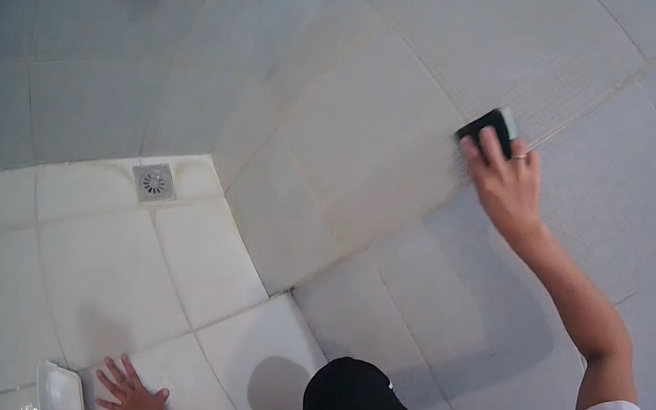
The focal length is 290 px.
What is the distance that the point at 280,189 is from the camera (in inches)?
24.97

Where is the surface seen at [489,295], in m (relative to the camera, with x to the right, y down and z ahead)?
(0.275, 0.157, 0.429)

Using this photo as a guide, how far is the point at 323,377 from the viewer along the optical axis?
39.9 cm

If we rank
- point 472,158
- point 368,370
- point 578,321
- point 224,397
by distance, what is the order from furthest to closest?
point 224,397 > point 368,370 > point 472,158 > point 578,321

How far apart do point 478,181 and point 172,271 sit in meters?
0.620

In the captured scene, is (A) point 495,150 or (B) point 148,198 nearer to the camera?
(A) point 495,150

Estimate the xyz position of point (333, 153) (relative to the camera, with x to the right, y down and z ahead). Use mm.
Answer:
(10, -93, 528)

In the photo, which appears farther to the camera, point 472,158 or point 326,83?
point 326,83

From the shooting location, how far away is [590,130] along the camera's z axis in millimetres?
292

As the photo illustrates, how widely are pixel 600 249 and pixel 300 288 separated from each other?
66.9cm

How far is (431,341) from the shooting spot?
0.510m

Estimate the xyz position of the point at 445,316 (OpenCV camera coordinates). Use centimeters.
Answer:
(21.9, 21.2, 48.9)

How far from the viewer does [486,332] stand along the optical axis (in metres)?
0.433

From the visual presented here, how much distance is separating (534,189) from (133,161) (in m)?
0.854

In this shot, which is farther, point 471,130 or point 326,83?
point 326,83

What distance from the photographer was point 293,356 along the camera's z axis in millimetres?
654

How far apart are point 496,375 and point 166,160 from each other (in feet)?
3.020

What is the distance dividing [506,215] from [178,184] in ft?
2.390

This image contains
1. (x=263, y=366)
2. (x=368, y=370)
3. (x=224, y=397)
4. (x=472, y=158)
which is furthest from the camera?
(x=263, y=366)

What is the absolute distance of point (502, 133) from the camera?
0.313 meters

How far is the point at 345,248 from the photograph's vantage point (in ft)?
1.839

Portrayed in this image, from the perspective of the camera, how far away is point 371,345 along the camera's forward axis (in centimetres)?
60.6

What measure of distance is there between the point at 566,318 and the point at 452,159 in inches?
10.73
